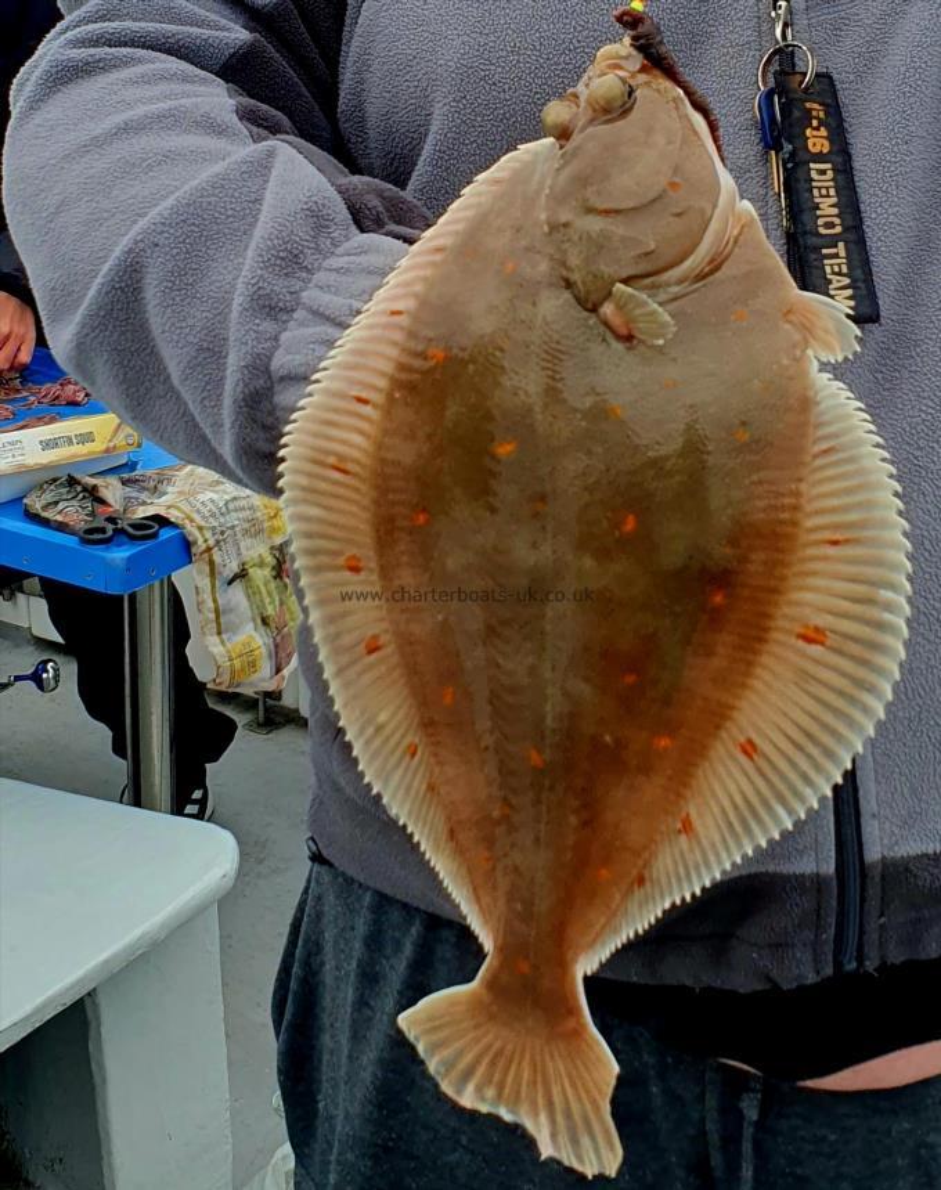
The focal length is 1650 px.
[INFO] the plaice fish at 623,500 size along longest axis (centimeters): 49
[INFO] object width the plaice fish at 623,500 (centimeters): 26
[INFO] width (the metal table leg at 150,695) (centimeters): 6
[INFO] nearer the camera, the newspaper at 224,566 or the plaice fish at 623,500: plaice fish
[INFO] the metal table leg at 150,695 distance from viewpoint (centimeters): 209
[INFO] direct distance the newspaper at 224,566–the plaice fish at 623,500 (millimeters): 1238
